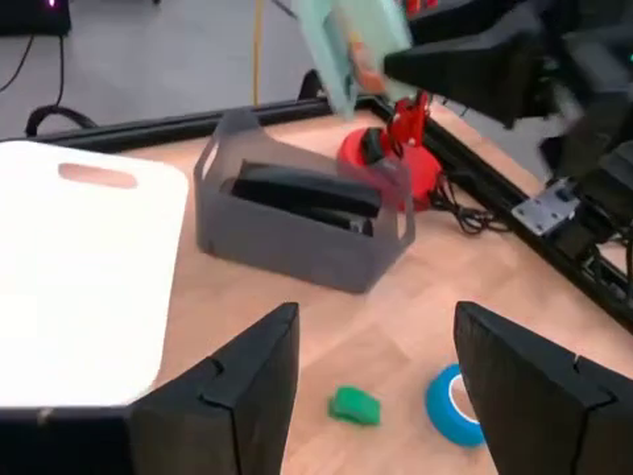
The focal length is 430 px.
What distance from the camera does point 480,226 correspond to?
21.62 inches

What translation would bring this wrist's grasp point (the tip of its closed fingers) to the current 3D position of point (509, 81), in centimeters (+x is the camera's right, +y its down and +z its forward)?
(8.7, -10.3, 11.1)

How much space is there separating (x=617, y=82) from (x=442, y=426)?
27.5cm

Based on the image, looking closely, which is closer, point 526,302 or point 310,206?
point 310,206

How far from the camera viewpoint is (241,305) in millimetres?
376

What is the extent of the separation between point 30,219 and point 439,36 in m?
0.326

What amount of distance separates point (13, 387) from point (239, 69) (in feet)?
8.618

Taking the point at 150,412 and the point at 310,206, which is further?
the point at 310,206

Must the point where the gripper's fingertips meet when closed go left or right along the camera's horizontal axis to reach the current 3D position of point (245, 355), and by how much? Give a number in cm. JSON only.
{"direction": "left", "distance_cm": 2.7}

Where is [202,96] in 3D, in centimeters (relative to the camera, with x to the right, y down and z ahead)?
(-59.7, -73.7, 227.5)

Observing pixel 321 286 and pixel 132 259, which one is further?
pixel 321 286

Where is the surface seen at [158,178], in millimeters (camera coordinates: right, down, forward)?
(-127, -47, 350)

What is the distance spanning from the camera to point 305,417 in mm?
322

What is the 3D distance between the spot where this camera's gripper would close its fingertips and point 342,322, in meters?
0.289

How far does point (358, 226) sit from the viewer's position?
1.474ft

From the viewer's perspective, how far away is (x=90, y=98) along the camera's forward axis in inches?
79.15

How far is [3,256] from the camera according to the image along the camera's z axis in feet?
1.011

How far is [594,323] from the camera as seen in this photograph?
1.601ft

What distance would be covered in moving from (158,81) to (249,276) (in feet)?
7.177

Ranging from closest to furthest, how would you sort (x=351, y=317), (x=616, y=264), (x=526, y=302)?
(x=351, y=317), (x=526, y=302), (x=616, y=264)

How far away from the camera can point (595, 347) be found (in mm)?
460

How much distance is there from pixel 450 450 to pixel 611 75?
0.944ft

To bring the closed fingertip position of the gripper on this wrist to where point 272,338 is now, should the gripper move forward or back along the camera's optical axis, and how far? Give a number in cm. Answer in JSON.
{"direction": "back", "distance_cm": 2.5}

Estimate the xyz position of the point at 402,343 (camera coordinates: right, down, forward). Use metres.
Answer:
(0.081, 0.099, 0.393)

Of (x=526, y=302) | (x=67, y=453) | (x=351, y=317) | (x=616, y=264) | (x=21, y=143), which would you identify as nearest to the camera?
(x=67, y=453)

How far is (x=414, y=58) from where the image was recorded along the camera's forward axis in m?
0.230

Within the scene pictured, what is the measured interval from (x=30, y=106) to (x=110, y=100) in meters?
0.315
